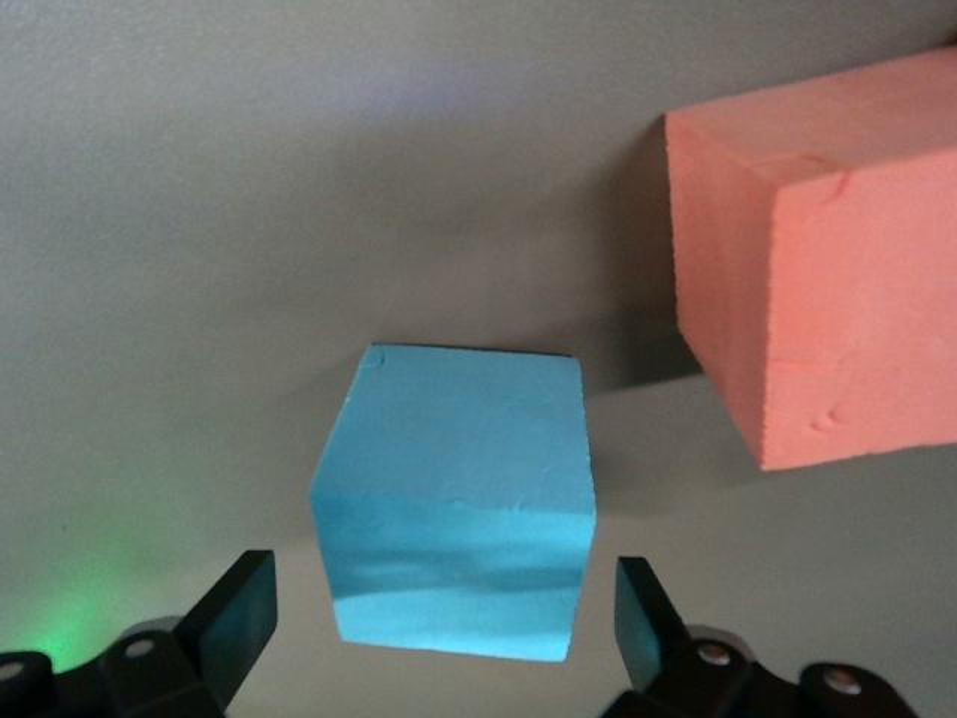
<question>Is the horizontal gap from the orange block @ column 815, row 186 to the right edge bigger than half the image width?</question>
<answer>no</answer>
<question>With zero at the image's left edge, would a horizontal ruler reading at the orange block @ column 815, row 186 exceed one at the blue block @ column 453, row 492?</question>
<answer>yes</answer>
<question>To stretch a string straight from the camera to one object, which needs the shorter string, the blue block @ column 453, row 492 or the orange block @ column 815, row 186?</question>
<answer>the orange block</answer>
